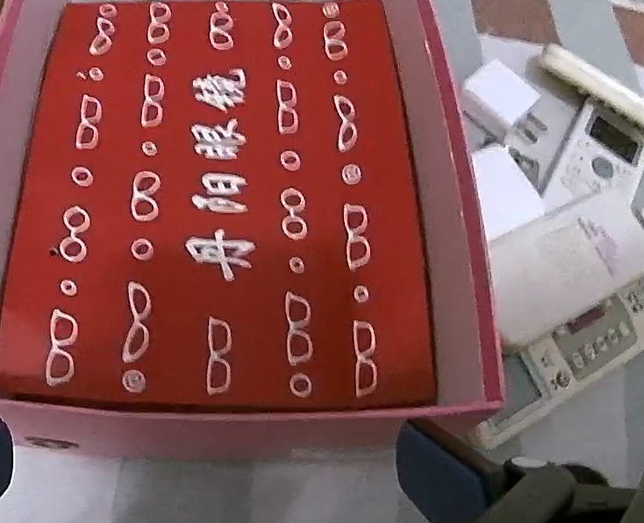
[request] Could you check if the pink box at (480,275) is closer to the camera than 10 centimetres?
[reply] nope
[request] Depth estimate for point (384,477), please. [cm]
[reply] approximately 30.1 centimetres
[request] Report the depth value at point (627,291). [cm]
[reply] approximately 35.6 centimetres
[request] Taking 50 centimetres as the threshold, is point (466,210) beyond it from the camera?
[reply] nope
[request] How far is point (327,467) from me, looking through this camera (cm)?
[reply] approximately 30.0 centimetres
